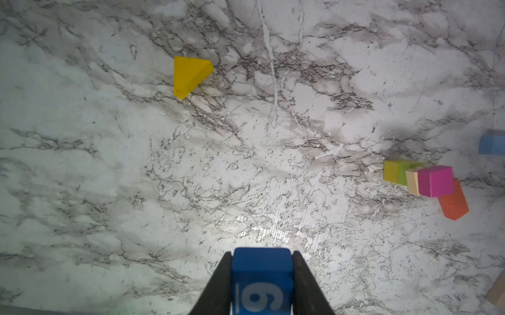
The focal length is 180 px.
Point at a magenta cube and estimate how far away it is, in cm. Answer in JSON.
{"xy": [435, 176], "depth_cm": 20.6}
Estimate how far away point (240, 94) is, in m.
0.24
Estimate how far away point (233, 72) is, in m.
0.24
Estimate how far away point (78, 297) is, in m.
0.26
